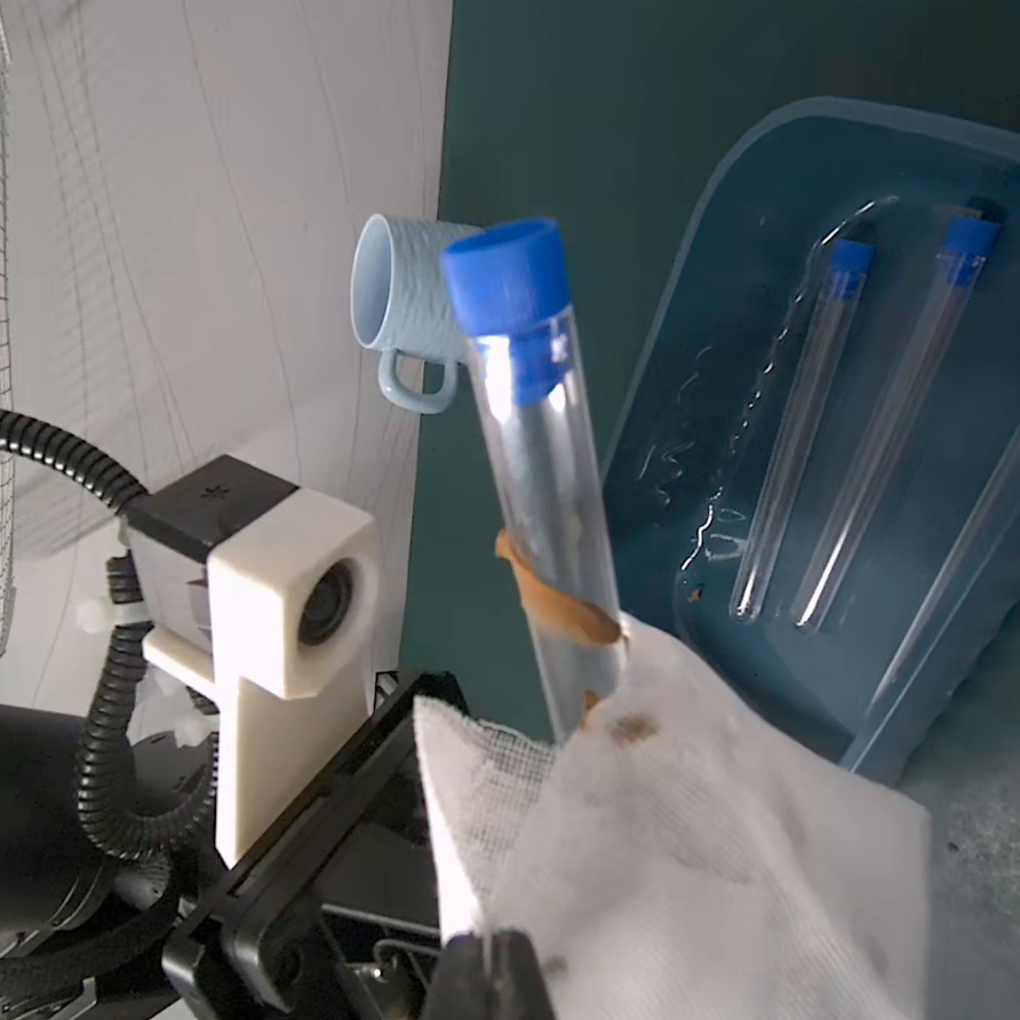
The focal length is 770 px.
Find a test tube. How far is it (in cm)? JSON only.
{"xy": [973, 233], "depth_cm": 26.9}
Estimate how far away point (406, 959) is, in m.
0.173
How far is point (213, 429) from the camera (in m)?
0.649
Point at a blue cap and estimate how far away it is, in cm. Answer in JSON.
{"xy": [508, 286], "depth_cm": 9.5}
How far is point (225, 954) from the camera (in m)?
0.170
